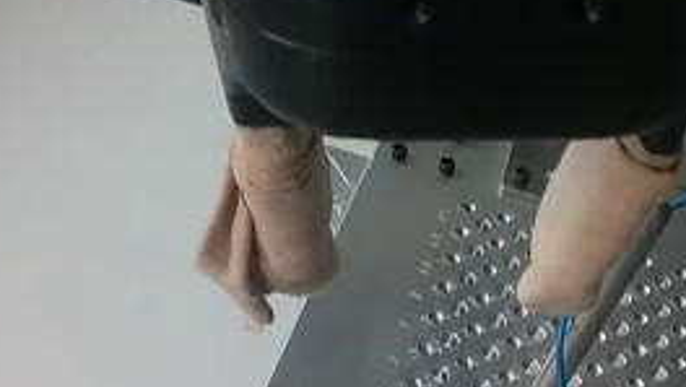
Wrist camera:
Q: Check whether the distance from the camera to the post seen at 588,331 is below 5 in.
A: No.
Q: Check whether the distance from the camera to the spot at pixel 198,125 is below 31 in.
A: No.
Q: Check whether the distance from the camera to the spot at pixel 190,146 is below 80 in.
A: Yes.
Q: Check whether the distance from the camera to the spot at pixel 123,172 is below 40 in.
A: No.
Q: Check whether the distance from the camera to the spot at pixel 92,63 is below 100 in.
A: Yes.
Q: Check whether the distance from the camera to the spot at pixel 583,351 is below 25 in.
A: Yes.
